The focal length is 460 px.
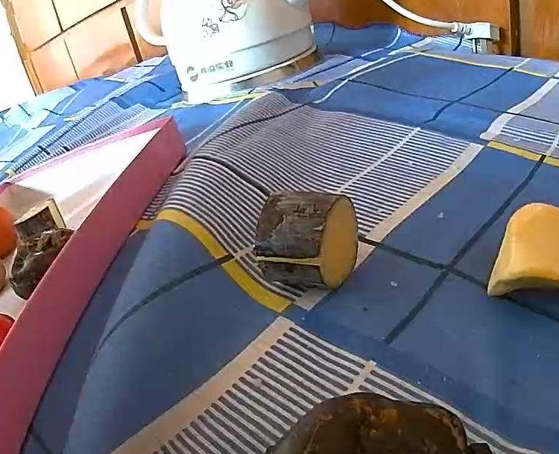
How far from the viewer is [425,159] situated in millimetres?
242

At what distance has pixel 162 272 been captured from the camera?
0.174 m

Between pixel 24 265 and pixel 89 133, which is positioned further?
pixel 89 133

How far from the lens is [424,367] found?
0.132 meters

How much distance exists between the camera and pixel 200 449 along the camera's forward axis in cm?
12.5

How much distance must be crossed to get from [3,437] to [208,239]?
116 millimetres

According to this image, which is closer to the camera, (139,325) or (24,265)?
(139,325)

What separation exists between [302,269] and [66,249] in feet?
0.363

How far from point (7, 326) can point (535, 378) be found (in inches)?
8.34

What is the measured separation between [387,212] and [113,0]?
0.927 metres

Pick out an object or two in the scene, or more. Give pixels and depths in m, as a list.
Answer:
- white kettle (228, 17): 0.402 m
- blue checked cloth (534, 352): 0.124 m
- yellow wedge (557, 252): 0.129 m

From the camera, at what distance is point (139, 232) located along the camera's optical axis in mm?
246

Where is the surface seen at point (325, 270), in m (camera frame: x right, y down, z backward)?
(0.016, 0.015, -0.160)

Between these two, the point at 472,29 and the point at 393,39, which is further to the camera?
the point at 393,39

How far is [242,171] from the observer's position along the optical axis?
24.5 cm

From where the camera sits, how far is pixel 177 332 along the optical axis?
15.8cm

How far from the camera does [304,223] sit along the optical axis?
15.8 cm

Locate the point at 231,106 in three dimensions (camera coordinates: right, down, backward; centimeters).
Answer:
(-4.5, -10.7, -39.4)
